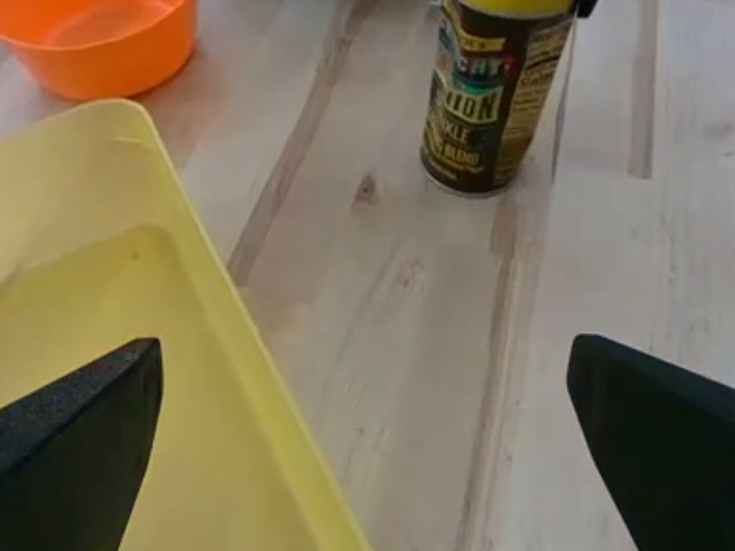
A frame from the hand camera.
Q: So is the jar at (493, 67) left of the fingers, or right of them?
A: Right!
Q: Depth estimate for the jar at (493, 67), please. Use cm. Roughly is fine.
A: The depth is 23 centimetres.
